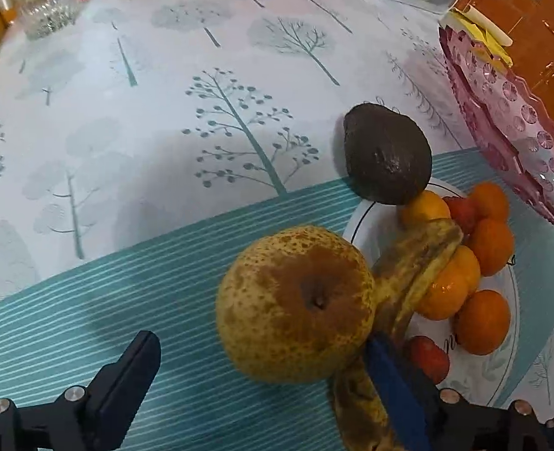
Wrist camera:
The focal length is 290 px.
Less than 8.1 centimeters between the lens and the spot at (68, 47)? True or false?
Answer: False
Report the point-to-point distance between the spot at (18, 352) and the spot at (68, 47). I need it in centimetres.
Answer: ~28.8 centimeters
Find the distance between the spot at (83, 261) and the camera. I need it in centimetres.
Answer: ~13.8 centimeters
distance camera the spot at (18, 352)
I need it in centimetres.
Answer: ~10.7 centimeters
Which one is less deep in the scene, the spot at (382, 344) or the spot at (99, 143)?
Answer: The spot at (382, 344)
